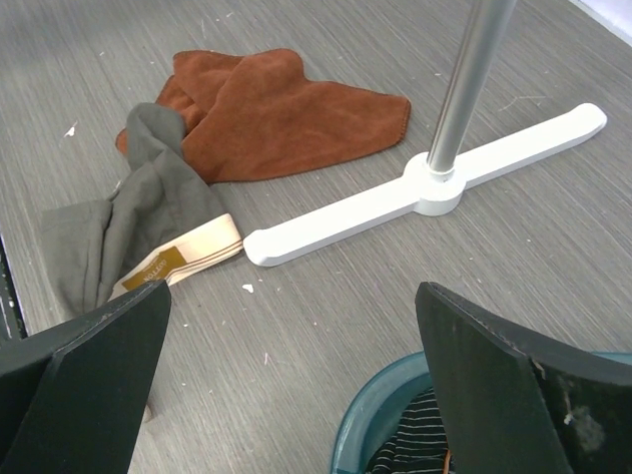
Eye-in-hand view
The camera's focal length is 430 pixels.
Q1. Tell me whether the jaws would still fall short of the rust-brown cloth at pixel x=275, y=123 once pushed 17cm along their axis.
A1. yes

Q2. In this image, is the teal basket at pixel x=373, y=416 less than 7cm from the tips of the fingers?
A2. no

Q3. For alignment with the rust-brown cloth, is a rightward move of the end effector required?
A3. no

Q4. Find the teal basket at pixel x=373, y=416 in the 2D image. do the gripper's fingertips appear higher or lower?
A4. higher

